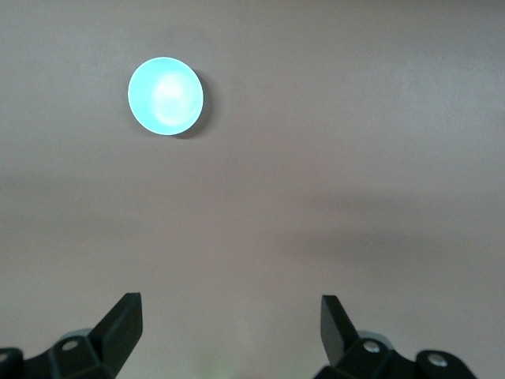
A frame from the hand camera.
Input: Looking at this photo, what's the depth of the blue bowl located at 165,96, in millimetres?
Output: 522 mm, roughly.
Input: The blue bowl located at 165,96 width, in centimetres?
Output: 12.1 cm wide.
